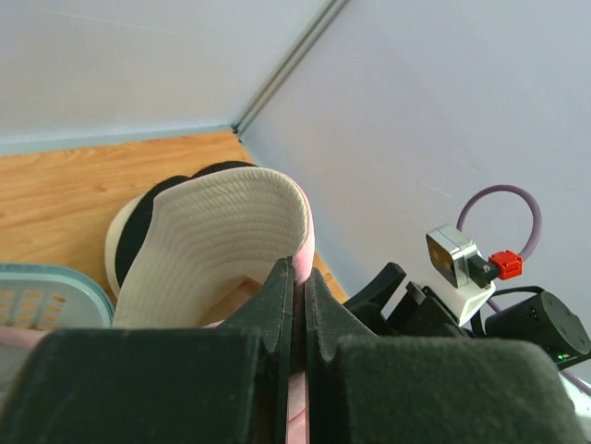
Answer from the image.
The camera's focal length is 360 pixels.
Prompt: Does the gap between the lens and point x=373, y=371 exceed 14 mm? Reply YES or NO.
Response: YES

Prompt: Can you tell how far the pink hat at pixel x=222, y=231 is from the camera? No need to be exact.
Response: about 192 mm

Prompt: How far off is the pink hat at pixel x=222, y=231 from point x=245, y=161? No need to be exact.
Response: about 752 mm

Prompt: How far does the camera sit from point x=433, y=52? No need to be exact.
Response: about 695 mm

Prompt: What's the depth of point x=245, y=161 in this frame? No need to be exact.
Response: about 919 mm

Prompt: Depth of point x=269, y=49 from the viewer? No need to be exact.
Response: about 787 mm

